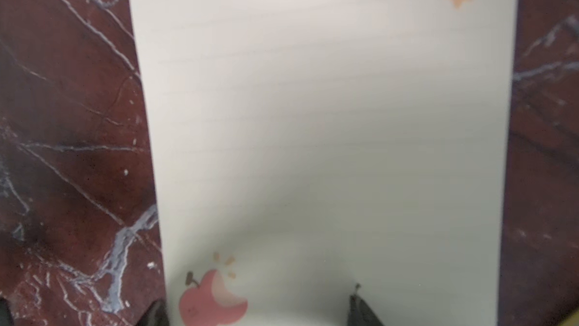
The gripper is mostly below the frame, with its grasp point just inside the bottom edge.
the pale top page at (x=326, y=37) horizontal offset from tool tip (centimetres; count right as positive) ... 1.6
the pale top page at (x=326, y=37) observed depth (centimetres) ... 7.9
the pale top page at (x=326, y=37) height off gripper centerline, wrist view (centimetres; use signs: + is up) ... 7.1
